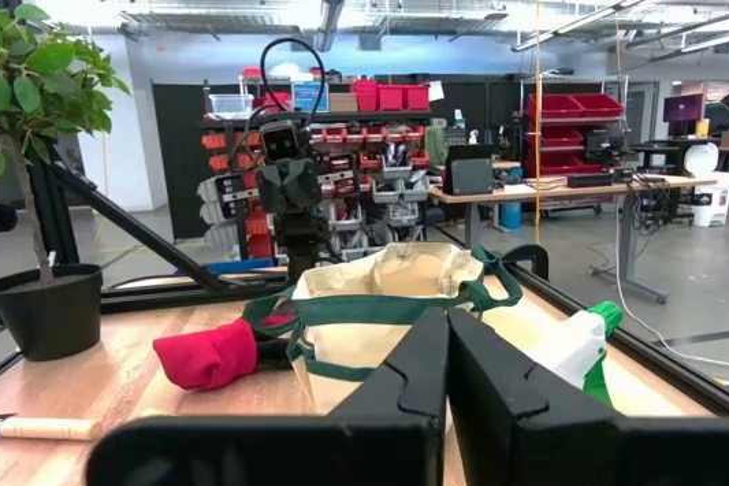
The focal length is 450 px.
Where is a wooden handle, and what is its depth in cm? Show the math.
Location: (18, 426)
Edge pixels: (0, 427), (100, 430)
Apparent size = √((100 - 0)² + (430 - 427)²) = 100 px
Actual size ≈ 9.6 cm
Depth = focal length × actual size / apparent size = 450 × 9.6 / 100 = 43.2 cm
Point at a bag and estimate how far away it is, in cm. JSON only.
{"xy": [361, 299], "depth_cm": 30.6}
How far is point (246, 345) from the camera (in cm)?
47.7
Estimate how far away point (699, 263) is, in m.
3.426
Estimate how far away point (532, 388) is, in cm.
6.6
